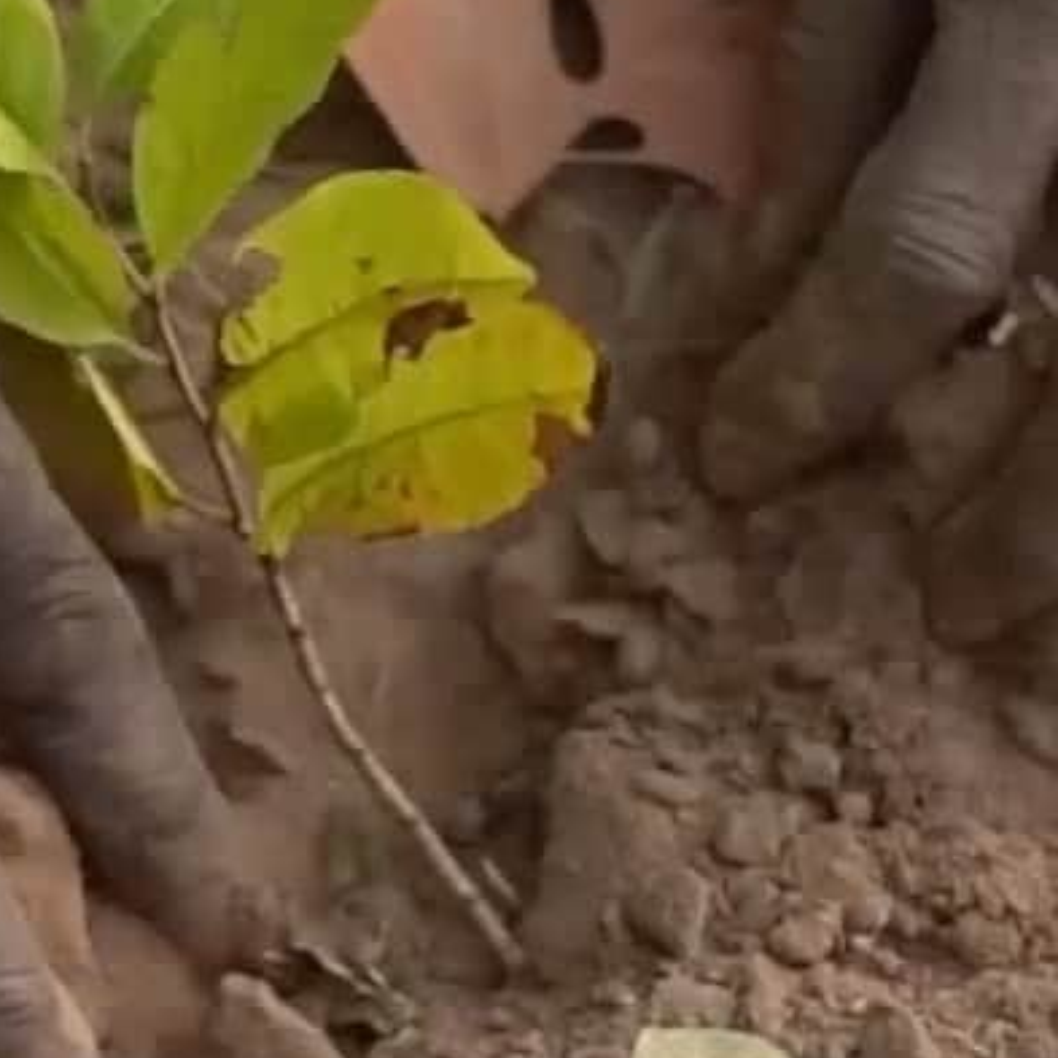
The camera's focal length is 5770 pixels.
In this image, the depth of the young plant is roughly 25 in.
